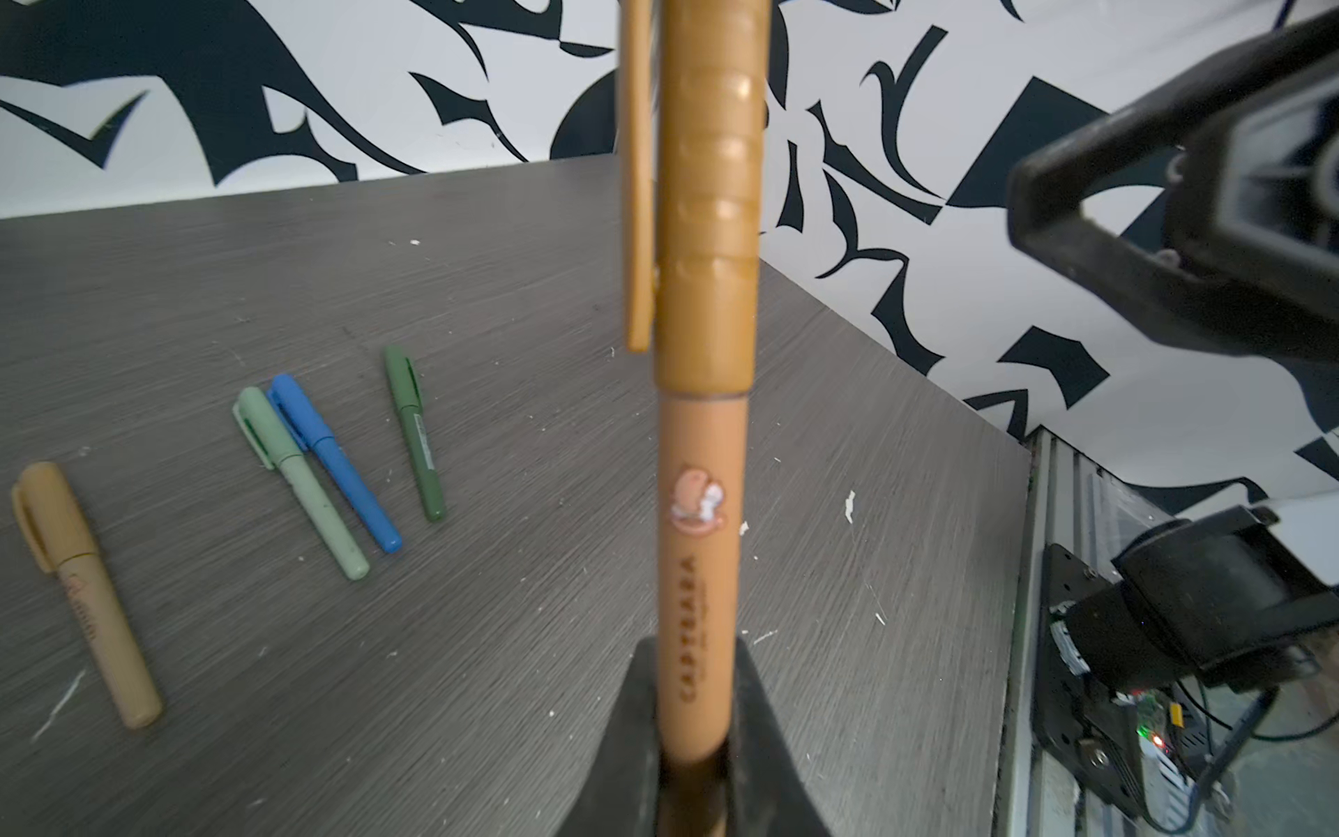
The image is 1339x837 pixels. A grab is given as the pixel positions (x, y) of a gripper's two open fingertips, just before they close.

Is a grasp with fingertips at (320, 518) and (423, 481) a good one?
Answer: No

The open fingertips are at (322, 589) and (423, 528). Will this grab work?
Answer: No

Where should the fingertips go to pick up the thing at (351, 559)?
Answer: [[264, 497], [366, 451]]

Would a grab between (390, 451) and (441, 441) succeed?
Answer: Yes

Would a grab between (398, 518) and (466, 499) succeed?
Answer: No

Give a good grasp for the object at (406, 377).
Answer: [[381, 435], [444, 423]]

